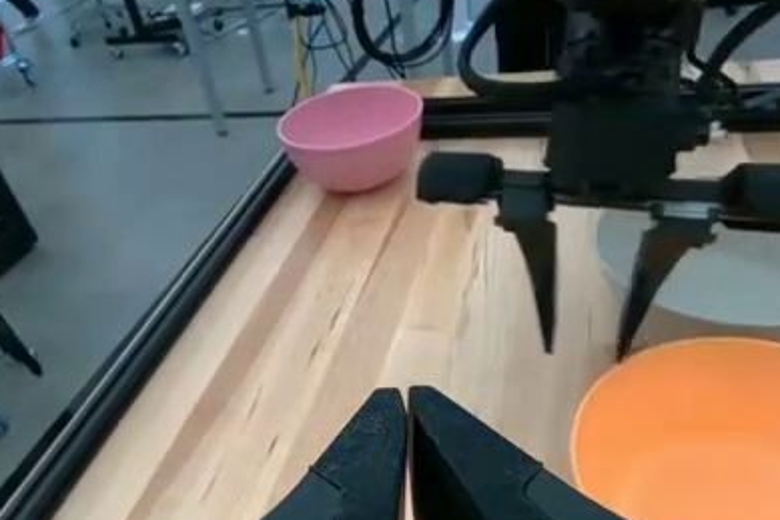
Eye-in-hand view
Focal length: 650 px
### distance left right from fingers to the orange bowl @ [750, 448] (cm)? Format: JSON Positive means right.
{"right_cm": 21.8}

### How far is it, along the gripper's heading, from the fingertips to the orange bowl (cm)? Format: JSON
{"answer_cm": 22.1}

